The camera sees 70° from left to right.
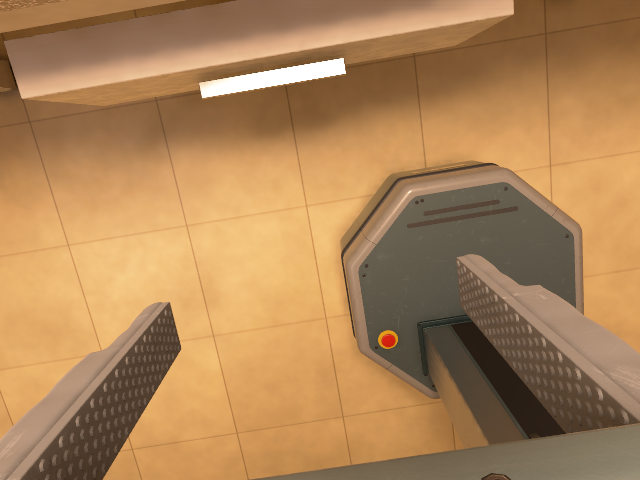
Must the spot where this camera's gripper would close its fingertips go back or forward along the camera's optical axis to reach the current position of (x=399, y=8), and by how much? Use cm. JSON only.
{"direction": "forward", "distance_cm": 43.4}

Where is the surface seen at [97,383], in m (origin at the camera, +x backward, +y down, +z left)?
(-0.138, 0.044, 0.068)

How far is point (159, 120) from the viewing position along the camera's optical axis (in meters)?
1.20

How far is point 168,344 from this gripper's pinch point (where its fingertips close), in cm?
6.6

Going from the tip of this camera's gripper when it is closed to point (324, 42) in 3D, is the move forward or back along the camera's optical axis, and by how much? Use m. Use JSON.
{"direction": "forward", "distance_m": 0.444}

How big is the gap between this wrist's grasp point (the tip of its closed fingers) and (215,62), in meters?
0.55

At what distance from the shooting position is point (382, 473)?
0.07 meters

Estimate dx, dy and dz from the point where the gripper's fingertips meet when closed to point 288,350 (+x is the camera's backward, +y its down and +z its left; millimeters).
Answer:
(-1167, 305, 93)

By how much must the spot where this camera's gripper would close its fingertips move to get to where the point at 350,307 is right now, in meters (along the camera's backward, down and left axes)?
(-0.956, 0.144, -0.080)

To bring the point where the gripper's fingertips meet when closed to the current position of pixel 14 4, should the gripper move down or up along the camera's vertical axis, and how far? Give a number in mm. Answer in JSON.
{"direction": "up", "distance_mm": 264}

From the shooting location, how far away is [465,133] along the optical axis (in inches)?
48.19

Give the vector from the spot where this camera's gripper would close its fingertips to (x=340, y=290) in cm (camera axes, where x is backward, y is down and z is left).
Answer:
(-112.2, 11.9, -6.2)

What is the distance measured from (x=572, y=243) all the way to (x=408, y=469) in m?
1.11

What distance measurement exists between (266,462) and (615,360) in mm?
1548

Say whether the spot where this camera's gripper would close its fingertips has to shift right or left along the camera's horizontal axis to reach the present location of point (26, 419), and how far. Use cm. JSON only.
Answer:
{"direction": "left", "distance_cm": 7.8}

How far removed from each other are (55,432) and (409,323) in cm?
101.0

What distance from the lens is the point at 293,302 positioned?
4.381 ft

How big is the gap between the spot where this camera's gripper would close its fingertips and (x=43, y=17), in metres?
0.55

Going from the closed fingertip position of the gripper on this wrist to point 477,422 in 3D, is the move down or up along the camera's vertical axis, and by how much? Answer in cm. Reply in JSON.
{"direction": "down", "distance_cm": 26.3}

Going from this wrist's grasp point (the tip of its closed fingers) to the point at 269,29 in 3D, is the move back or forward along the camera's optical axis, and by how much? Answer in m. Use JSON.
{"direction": "forward", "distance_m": 0.438}
